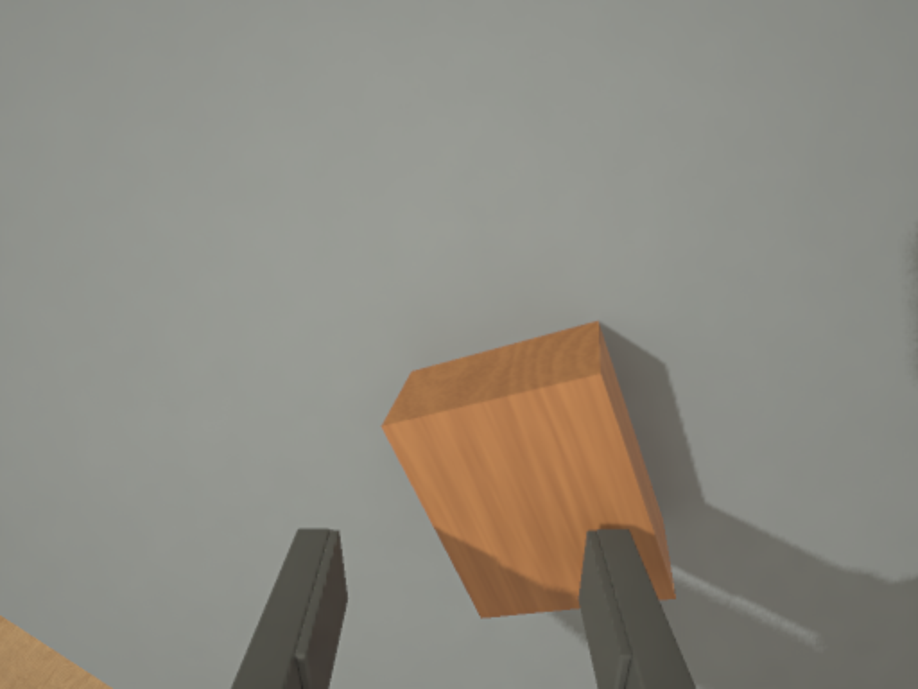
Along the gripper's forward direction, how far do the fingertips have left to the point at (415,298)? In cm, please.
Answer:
3.5 cm
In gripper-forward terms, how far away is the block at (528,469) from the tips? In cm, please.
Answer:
0.6 cm
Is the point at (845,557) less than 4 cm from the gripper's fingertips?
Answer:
no
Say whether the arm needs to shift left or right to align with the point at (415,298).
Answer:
left
